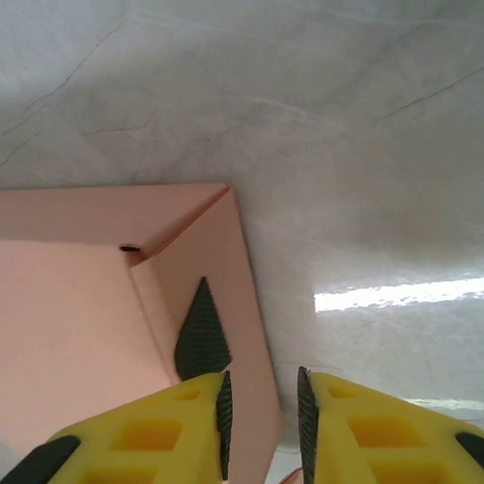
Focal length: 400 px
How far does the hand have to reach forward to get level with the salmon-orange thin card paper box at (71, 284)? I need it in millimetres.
22
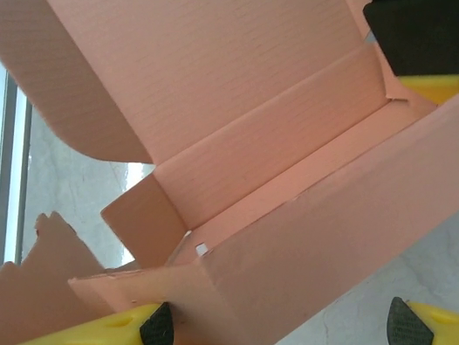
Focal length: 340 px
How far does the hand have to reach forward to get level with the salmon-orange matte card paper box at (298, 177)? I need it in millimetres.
100
